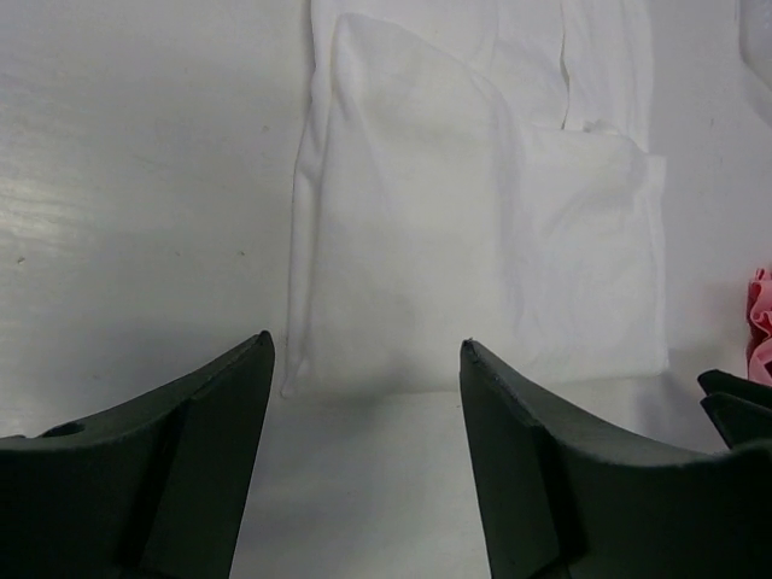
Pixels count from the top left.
(1) How much more must the gripper move forward for its fingers to be level with the white cloth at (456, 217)? Measure in cm.
Solution: 7.7 centimetres.
(2) Sideways move to line up with the white cloth, please. Measure in cm.
Solution: Right: 3.7 centimetres.
